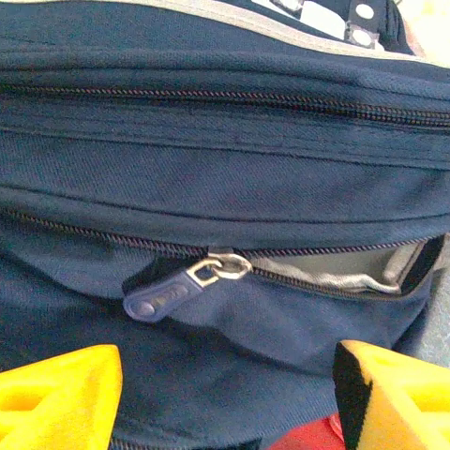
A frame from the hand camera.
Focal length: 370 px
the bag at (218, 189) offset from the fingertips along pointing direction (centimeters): 3
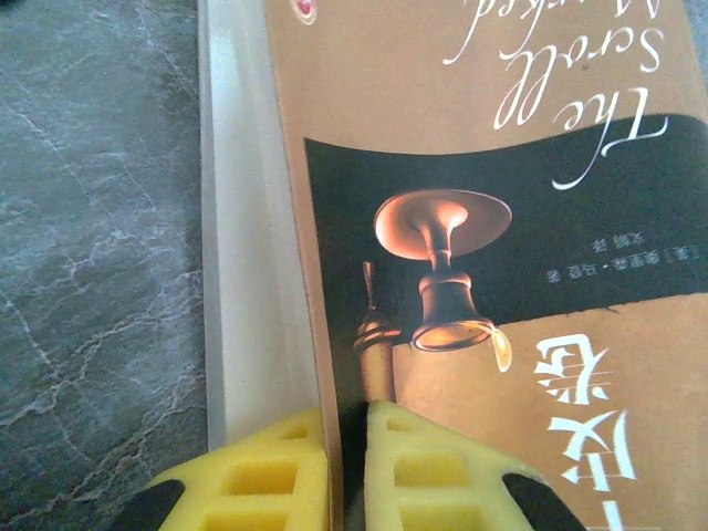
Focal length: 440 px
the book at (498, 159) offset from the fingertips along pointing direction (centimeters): 5
